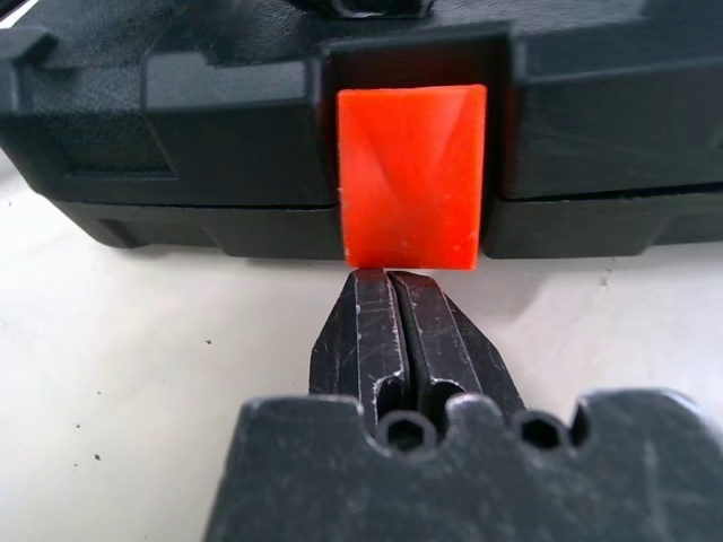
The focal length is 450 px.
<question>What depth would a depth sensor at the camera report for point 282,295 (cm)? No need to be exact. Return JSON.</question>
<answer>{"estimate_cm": 13}</answer>
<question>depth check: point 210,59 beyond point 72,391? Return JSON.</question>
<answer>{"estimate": false}</answer>
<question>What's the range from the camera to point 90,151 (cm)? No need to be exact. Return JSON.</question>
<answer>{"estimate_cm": 11}</answer>
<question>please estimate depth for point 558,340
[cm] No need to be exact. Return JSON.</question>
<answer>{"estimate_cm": 11}</answer>
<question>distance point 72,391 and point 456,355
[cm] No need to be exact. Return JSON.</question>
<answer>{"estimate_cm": 11}</answer>
